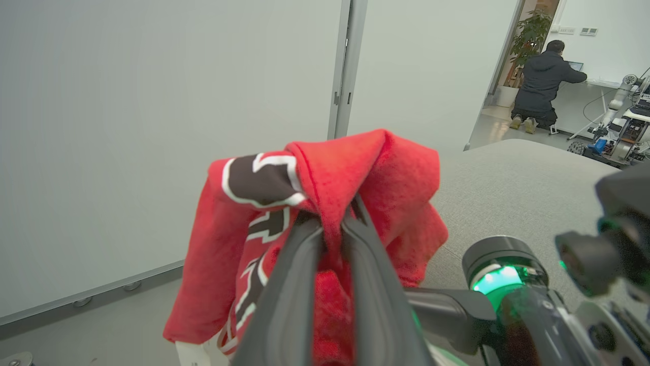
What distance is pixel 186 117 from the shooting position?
1.652ft

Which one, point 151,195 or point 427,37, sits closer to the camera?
point 151,195

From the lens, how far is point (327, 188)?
0.270 ft

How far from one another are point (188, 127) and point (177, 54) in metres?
0.141

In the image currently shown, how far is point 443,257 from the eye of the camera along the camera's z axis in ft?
1.318

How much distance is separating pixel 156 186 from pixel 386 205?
567 mm

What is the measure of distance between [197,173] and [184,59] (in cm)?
23.8

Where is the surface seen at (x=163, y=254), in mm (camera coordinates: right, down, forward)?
(-393, 195, 591)

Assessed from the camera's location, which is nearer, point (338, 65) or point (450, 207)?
point (450, 207)

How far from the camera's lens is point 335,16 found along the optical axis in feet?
2.001

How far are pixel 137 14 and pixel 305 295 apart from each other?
1.760 feet

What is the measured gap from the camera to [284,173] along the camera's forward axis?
83 mm

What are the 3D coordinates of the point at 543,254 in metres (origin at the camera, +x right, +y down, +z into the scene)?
(0.337, 0.124, 0.372)

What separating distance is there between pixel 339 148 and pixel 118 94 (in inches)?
20.13

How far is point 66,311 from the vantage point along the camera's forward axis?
0.536 metres

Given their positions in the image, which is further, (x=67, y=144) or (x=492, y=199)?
(x=492, y=199)

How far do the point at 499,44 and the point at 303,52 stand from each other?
3.547 feet

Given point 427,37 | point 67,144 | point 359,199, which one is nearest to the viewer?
point 359,199

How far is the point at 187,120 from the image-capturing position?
0.507m

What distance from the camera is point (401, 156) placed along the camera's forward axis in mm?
100

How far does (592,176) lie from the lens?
673 mm

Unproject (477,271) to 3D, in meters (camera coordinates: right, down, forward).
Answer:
(0.091, 0.058, 0.146)

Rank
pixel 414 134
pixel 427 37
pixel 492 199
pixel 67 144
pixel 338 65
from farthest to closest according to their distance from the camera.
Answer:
pixel 414 134
pixel 427 37
pixel 338 65
pixel 492 199
pixel 67 144
